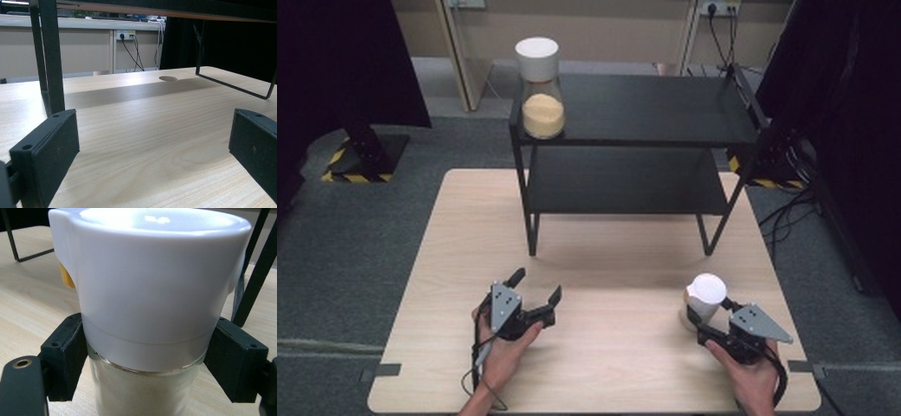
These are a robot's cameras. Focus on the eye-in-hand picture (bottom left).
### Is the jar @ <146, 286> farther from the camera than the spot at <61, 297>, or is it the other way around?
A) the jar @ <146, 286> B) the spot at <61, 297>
B

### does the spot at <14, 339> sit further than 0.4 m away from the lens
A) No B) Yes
A

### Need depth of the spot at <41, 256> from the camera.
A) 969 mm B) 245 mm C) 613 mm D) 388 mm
D

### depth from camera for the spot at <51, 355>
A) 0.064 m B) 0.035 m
A

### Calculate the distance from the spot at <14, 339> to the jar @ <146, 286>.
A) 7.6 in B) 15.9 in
A

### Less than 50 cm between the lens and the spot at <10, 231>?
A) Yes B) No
A

